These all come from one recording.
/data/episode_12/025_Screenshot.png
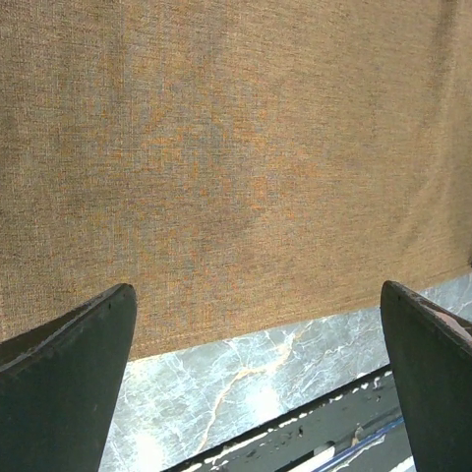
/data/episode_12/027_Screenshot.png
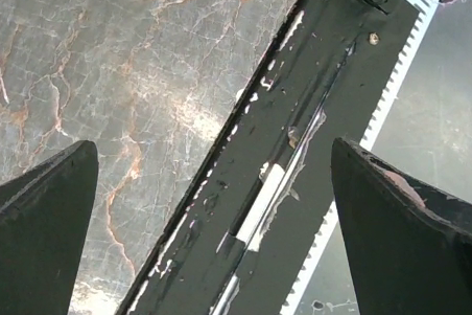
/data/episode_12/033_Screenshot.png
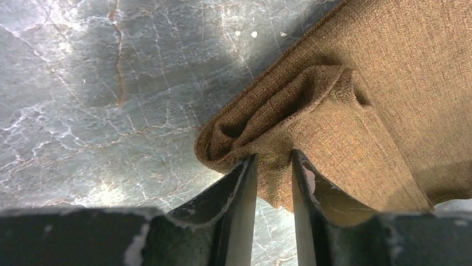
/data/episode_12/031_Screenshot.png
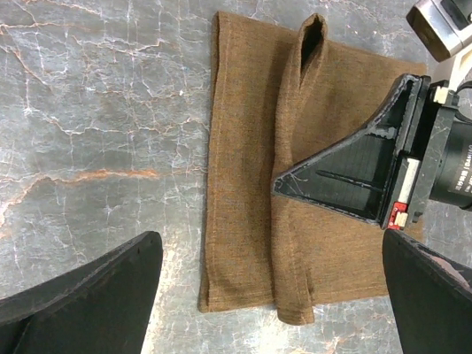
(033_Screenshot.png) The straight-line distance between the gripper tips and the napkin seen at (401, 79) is 8 cm.
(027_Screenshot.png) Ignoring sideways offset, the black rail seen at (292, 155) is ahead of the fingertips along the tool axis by 13 cm.
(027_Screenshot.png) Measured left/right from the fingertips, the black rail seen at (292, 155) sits 7 cm right.
